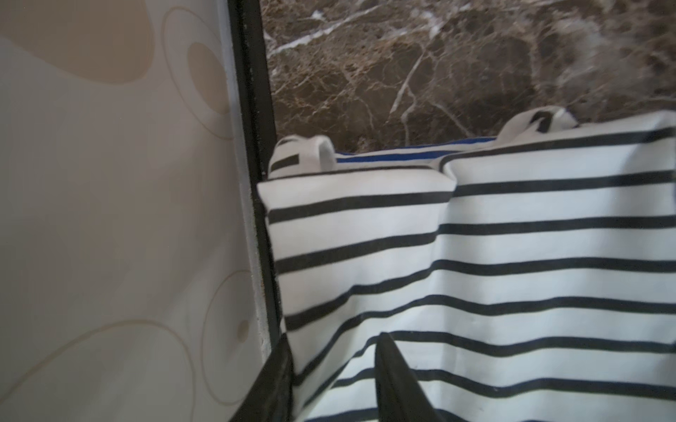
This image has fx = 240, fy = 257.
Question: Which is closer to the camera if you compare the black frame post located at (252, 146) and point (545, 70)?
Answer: point (545, 70)

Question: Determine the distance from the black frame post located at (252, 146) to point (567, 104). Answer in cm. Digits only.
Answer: 25.4

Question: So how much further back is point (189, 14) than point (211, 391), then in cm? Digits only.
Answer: 3.0

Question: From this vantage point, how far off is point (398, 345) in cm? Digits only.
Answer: 12.4

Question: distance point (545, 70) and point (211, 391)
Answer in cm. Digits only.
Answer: 31.3

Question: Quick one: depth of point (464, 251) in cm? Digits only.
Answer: 11.8

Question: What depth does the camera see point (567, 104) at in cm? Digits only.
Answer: 15.3

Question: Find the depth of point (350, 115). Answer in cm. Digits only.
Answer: 18.1

